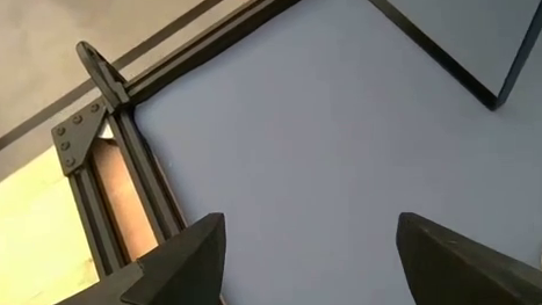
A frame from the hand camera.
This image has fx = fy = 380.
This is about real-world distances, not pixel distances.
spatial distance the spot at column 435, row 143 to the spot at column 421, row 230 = 21.4 centimeters
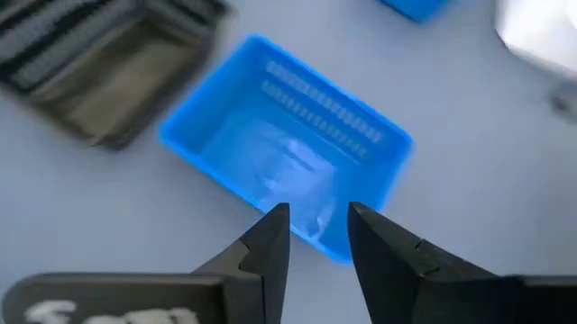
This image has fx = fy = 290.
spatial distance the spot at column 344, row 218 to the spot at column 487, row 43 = 30.3 centimeters
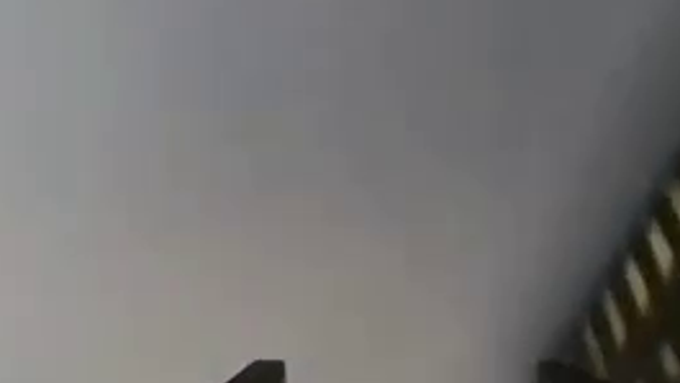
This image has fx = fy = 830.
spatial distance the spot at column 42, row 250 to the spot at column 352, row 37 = 5.7 centimeters
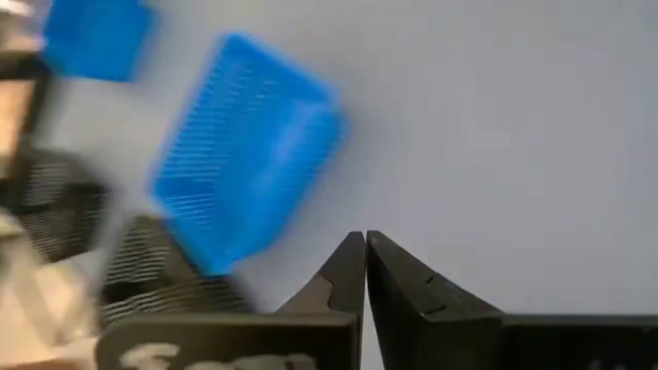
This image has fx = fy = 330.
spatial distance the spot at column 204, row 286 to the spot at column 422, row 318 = 31.5 centimeters
